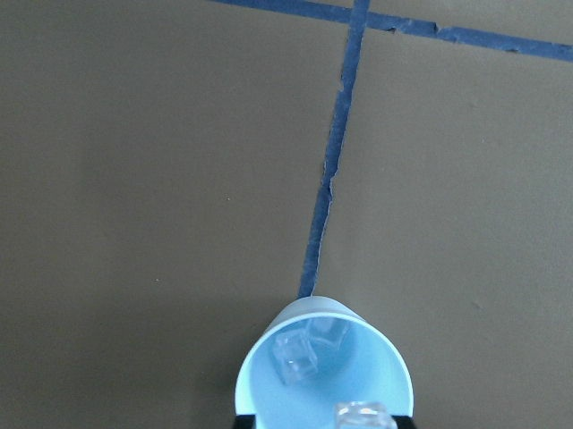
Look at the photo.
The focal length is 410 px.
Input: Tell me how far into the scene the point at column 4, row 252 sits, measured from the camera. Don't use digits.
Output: Twenty-seven centimetres
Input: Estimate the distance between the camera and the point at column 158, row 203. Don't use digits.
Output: Twenty-six centimetres
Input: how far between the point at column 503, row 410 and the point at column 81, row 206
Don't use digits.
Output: Thirty centimetres
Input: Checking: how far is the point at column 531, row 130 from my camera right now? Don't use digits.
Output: Twenty-six centimetres
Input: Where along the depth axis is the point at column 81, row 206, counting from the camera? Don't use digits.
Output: Twenty-six centimetres
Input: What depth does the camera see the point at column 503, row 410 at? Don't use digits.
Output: Twenty-six centimetres
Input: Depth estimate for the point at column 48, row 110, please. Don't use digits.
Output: Twenty-six centimetres
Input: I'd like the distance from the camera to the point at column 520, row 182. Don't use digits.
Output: Twenty-six centimetres
